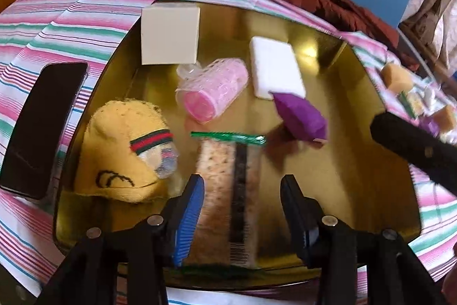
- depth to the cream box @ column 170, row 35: 6.4 inches
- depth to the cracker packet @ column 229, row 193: 5.2 inches
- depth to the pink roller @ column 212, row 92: 6.6 inches
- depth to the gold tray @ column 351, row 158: 8.5 inches
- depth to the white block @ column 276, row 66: 9.4 inches
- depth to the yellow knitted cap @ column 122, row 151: 4.3 inches
